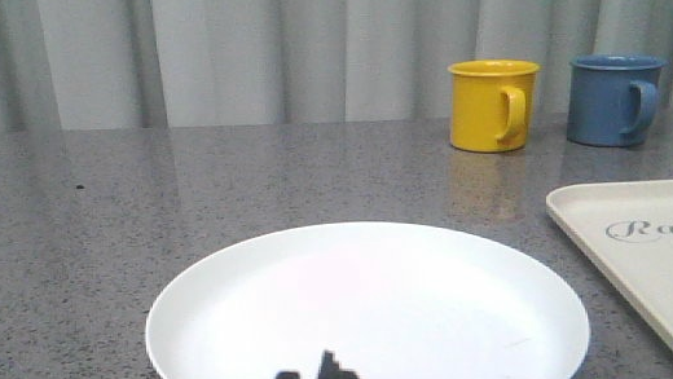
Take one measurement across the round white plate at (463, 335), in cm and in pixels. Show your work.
Physical size ≈ 17.7 cm
Edge pixels: (150, 312), (581, 362)
Size in pixels = √((581 − 150)² + (362 − 312)²) = 434 px
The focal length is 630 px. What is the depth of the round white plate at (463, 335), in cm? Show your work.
Distance from the camera = focal length × physical size ÷ size in pixels = 630 × 17.7 ÷ 434 = 25.7 cm
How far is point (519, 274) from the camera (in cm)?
30.8
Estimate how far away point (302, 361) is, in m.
0.273
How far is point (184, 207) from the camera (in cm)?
46.8
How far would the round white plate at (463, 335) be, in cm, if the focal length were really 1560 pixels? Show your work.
Distance from the camera = focal length × physical size ÷ size in pixels = 1560 × 17.7 ÷ 434 = 63.6 cm
